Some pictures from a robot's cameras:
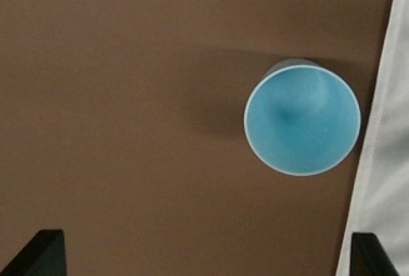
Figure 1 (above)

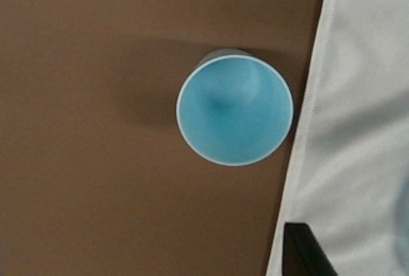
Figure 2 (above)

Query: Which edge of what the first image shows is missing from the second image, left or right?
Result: left
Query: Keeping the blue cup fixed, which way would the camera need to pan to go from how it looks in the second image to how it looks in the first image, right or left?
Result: left
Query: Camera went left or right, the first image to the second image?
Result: right
